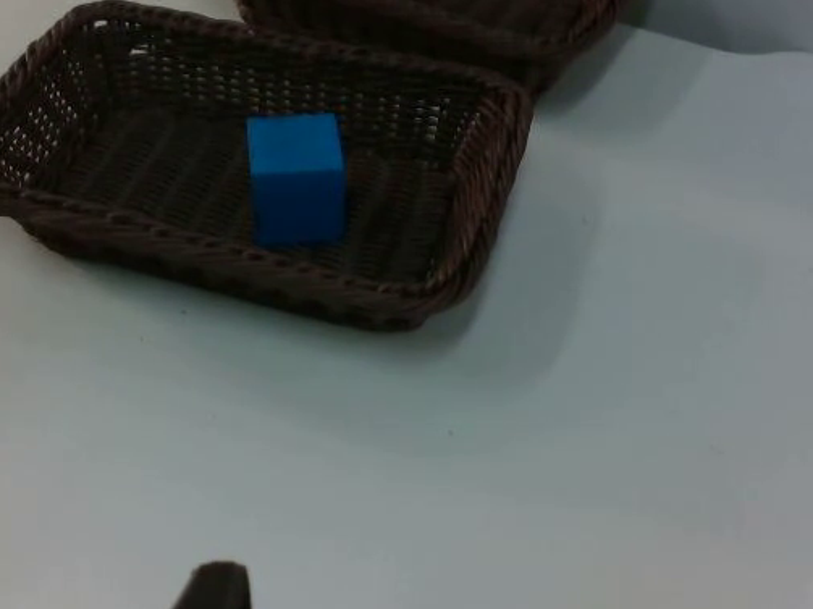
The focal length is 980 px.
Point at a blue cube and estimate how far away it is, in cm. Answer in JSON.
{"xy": [298, 167], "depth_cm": 51.1}
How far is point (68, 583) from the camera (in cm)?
42.1
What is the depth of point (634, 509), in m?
0.45
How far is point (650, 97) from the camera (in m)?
0.66
